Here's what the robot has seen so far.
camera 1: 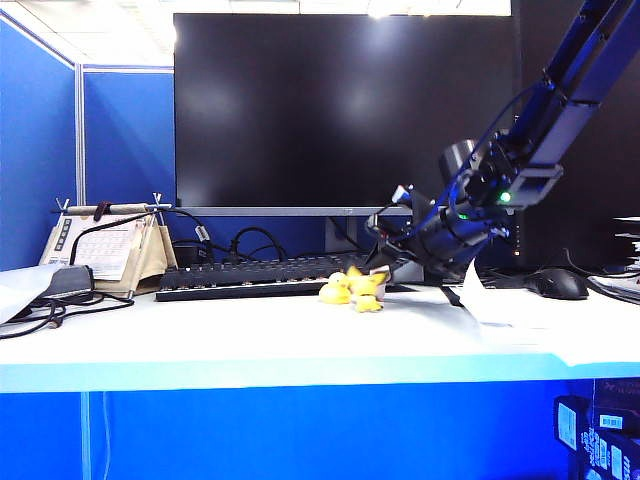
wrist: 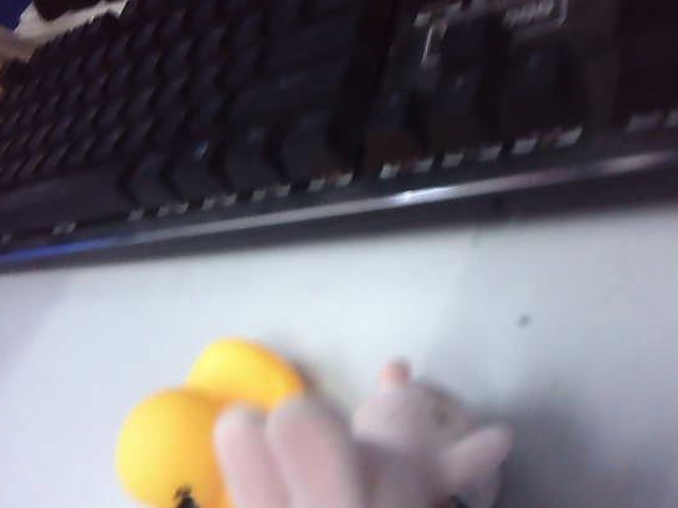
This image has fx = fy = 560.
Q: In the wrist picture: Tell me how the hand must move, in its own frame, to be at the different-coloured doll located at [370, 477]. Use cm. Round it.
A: 1 cm to the right, 1 cm up and 0 cm back
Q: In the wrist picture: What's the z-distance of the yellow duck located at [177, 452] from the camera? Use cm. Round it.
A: 13 cm
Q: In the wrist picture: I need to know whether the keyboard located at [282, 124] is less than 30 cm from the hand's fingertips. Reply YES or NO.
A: YES
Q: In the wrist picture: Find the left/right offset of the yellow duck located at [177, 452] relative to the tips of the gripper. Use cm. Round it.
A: 4 cm to the left
